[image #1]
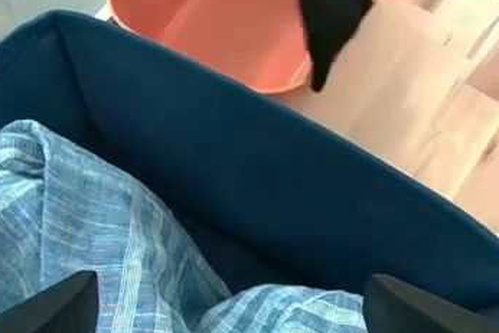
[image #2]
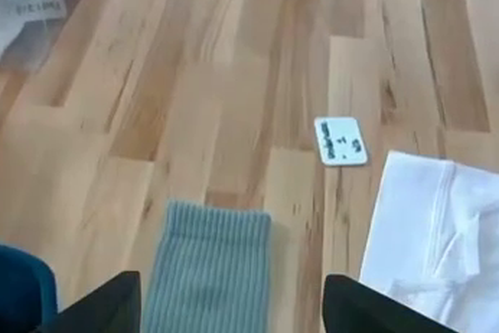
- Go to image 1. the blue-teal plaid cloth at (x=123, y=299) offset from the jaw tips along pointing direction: 3 in
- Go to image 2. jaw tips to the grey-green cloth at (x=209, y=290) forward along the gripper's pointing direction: 7 in
